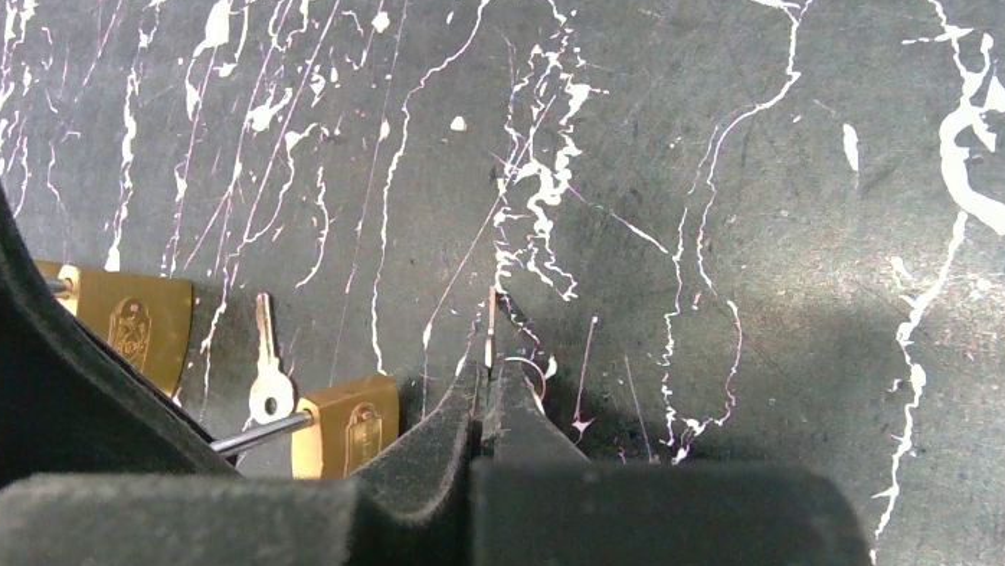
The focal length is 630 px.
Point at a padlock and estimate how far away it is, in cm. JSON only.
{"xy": [350, 432], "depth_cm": 16.3}
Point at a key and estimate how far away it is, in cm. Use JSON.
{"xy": [274, 396], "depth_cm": 20.2}
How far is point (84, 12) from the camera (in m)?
0.275
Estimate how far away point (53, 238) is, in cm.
27.1
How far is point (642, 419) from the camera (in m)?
0.149
